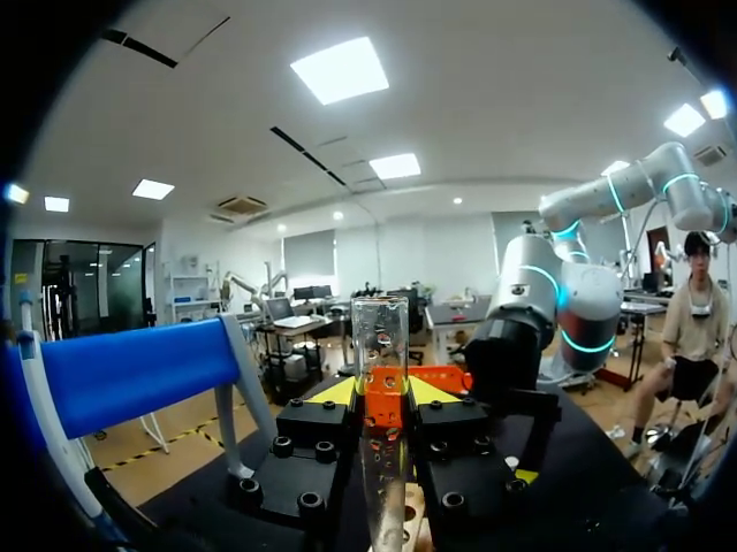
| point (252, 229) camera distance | 4.77 metres. |
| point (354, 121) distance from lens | 1.95 metres. |
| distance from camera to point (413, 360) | 3.04 metres. |
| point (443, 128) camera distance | 2.10 metres. |
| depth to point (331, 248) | 5.77 metres. |
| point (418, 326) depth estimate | 3.19 metres. |
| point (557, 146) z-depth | 2.05 metres. |
